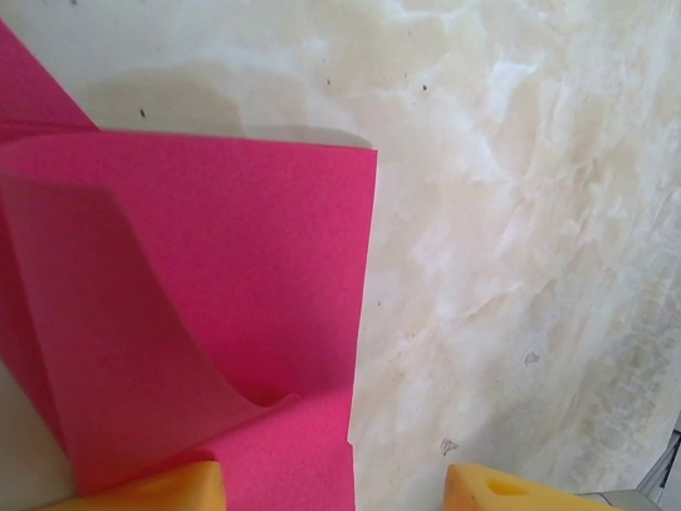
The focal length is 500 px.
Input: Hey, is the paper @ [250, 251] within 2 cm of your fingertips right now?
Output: no
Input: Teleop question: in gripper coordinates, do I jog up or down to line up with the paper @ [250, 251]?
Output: up
